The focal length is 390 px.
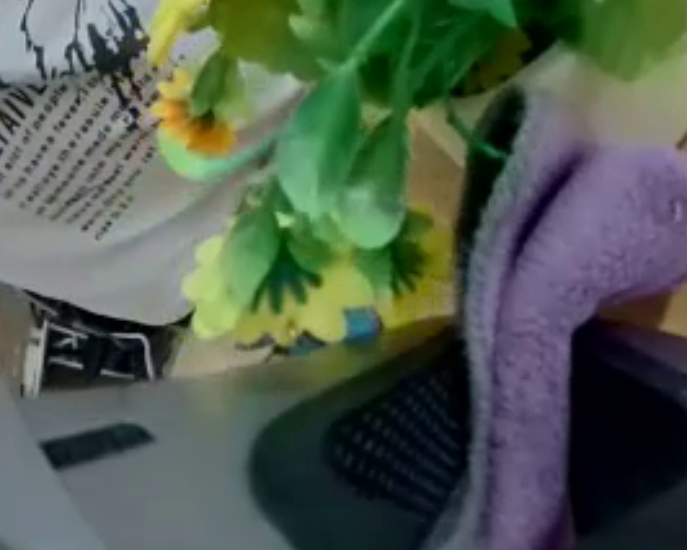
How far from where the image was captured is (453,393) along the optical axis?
0.331ft

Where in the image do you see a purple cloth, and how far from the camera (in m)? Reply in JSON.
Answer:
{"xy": [569, 269], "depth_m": 0.081}

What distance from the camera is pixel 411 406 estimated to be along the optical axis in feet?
0.29

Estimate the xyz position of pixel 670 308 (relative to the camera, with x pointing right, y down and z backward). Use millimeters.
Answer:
(103, 20, -103)

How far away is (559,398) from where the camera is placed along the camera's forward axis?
0.09m

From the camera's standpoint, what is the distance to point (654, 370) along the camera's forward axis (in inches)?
2.54

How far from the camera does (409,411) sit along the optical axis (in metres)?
0.09

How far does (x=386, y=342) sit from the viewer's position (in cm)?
10.5

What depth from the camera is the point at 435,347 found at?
96mm

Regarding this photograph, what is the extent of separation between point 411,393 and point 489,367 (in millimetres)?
20

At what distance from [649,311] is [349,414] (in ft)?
0.37

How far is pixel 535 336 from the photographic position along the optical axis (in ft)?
0.29

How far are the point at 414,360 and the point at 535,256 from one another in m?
0.04

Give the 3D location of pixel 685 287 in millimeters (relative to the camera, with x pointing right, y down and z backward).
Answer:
(107, 14, -99)
